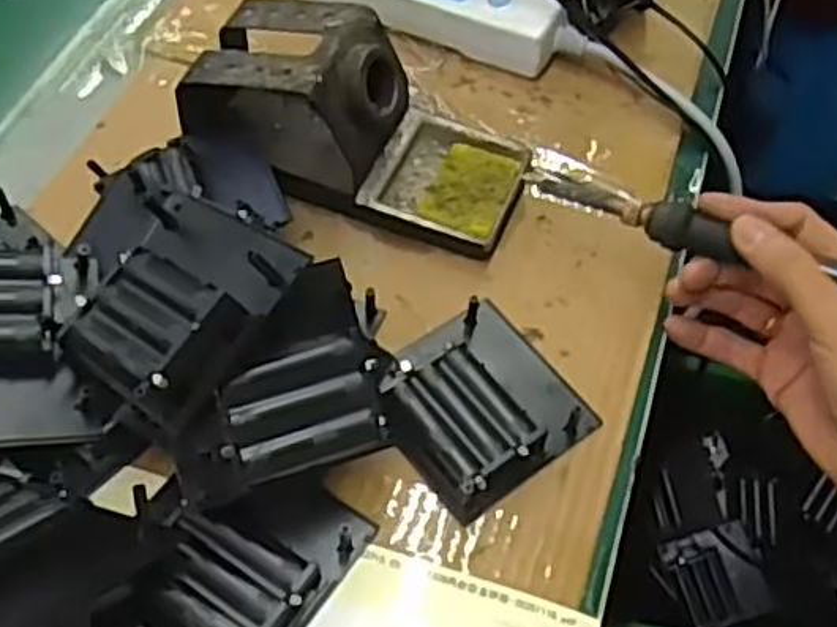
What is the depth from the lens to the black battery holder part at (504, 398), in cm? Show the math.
Edge pixels: (418, 339), (533, 476)
True size parallel to the image plane ≈ 7.7 cm
Size in pixels = √((533 − 418)² + (476 − 339)²) = 179 px
Focal length ≈ 970 px
Distance = focal length × true size ÷ size in pixels = 970 × 7.7 ÷ 179 = 41.7 cm
